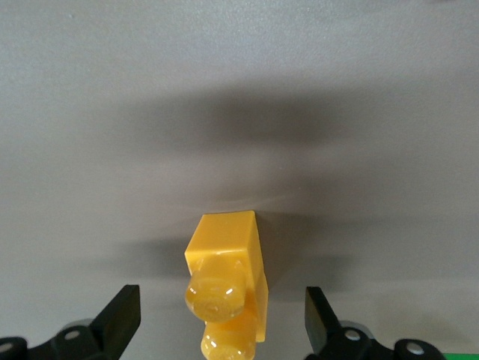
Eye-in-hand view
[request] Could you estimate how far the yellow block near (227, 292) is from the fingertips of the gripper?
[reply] It's 42 mm.
